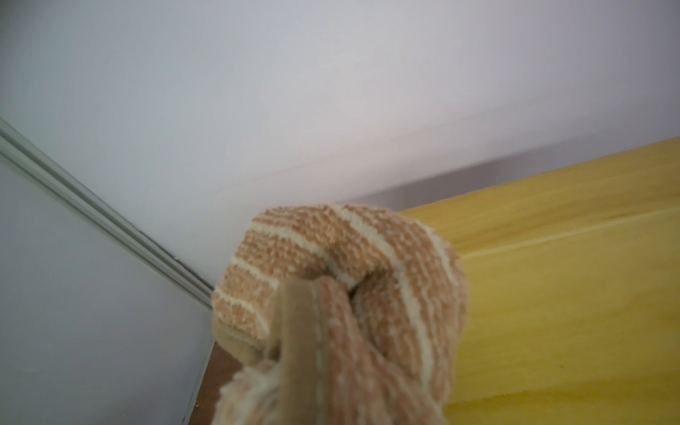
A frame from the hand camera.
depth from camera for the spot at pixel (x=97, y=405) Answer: about 37cm
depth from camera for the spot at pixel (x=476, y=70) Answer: about 30cm
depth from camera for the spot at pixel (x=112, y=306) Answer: about 40cm
